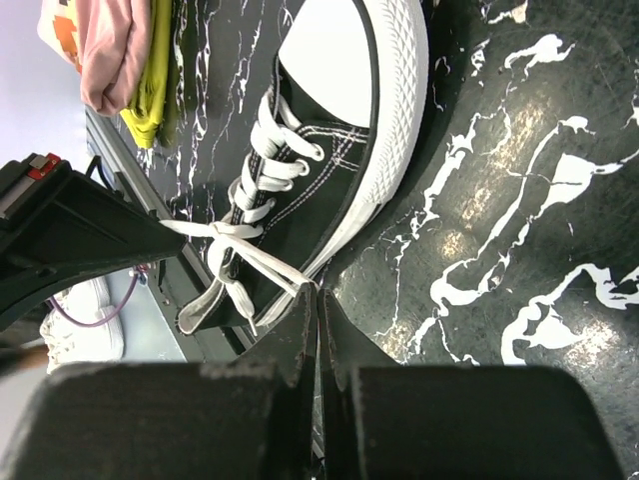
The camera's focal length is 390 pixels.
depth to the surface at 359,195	7.7 inches
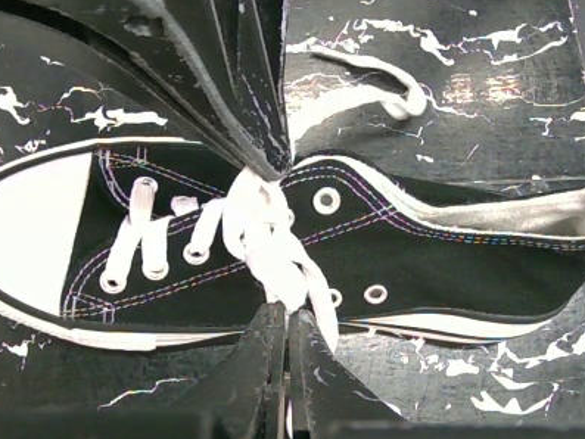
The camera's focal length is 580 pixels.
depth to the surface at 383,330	9.9 inches
